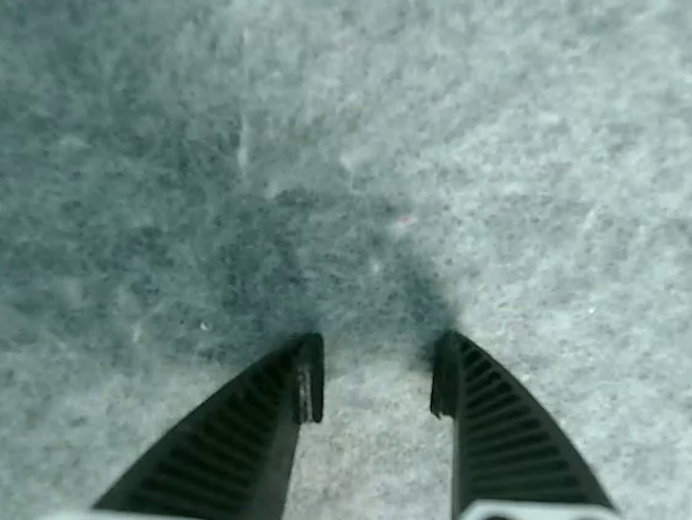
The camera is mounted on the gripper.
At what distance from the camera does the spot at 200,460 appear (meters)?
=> 0.086
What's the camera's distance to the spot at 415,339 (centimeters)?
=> 11.9
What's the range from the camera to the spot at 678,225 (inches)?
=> 4.4
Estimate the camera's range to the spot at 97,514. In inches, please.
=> 2.9
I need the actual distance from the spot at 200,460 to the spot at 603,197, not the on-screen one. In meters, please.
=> 0.090
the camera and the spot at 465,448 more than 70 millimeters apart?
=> yes
